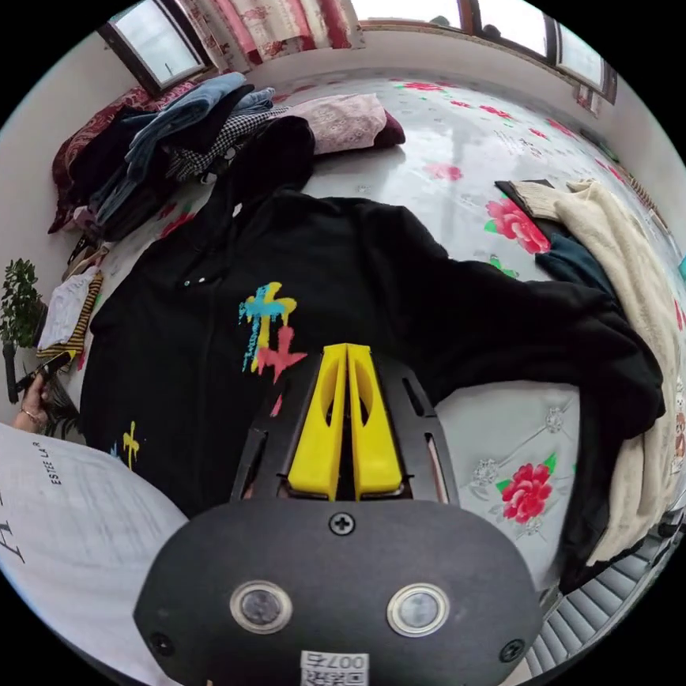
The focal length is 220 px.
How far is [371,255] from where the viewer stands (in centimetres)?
27.0

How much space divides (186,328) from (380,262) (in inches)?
12.16

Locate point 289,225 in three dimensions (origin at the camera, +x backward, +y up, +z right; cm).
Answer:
(-32.9, 19.3, -8.6)

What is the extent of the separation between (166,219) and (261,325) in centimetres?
58.7

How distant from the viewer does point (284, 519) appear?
0.141ft

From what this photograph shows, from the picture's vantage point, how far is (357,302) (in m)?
0.264

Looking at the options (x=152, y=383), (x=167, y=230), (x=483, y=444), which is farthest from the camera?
(x=167, y=230)

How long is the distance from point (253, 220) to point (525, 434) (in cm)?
52.2

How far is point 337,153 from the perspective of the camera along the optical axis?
1.323 feet

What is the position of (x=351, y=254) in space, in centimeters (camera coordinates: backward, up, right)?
(-29.1, 12.1, 1.2)

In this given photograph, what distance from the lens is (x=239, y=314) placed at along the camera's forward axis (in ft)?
0.943

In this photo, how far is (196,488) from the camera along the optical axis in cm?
22.2

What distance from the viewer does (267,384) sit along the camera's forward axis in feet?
0.834

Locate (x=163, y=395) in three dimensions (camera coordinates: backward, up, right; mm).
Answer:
(-275, -81, -286)

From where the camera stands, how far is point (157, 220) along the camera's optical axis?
494 millimetres

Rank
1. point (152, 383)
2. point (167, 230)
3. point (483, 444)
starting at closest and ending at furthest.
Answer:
point (483, 444), point (152, 383), point (167, 230)

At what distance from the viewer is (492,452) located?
0.665 ft

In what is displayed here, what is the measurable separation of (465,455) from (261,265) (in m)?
0.368

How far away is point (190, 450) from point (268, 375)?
0.164 meters

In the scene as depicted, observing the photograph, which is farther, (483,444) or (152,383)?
(152,383)

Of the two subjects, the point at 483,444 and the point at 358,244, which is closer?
the point at 483,444

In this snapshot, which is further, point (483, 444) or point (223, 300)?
point (223, 300)

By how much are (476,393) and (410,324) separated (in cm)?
11.3
